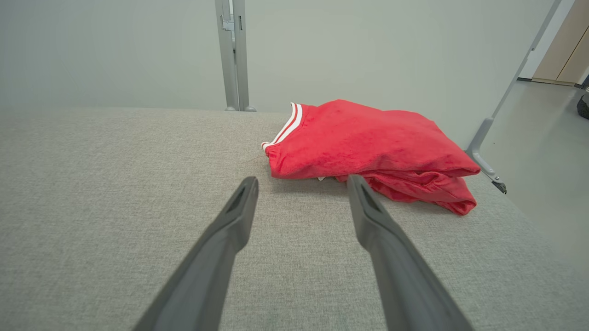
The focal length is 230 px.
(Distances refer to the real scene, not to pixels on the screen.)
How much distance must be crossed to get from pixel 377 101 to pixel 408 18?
0.242 m

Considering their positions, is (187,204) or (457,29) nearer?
(187,204)

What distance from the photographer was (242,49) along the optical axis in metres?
0.596

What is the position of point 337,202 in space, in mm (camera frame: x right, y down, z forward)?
(48, 41, 245)

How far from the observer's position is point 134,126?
344mm

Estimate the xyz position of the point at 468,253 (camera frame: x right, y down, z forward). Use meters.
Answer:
(0.168, 0.086, 0.212)

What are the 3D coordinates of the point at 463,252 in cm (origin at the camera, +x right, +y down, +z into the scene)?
(16.3, 8.5, 21.2)

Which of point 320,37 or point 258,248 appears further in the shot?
point 320,37

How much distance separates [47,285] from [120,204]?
0.081 metres

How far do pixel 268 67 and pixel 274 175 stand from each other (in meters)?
0.502

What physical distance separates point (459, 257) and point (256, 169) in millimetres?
227

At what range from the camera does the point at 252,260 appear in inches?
7.30

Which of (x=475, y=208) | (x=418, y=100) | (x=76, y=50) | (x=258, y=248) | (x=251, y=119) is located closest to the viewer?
(x=258, y=248)

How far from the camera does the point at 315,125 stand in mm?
275

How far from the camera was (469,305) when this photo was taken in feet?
0.572

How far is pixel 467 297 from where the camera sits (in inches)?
7.05

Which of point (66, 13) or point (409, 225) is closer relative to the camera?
point (409, 225)

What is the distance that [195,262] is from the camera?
2.58 inches

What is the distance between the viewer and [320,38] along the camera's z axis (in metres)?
0.613

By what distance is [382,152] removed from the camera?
0.226 metres

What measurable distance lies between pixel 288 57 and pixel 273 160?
0.497m

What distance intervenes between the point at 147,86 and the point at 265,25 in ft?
1.196

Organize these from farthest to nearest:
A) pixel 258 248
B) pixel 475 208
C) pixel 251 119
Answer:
pixel 251 119
pixel 475 208
pixel 258 248
